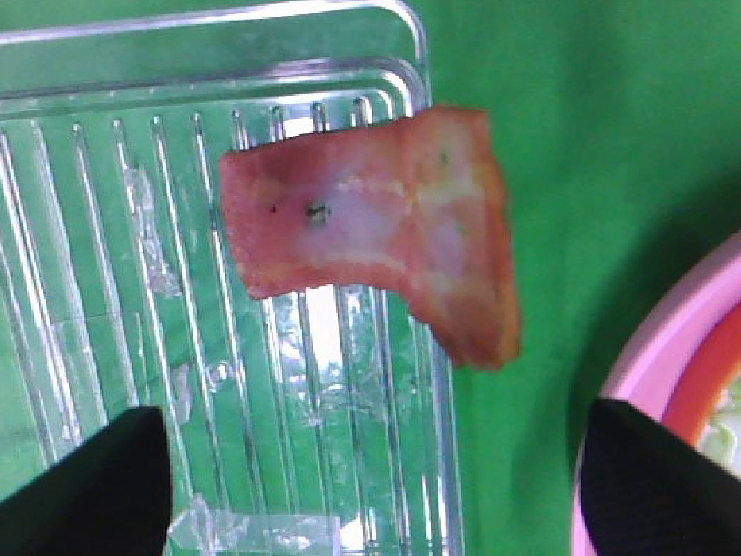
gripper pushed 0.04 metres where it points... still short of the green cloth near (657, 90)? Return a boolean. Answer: True
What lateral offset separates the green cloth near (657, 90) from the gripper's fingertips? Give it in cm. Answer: Right: 7.5 centimetres
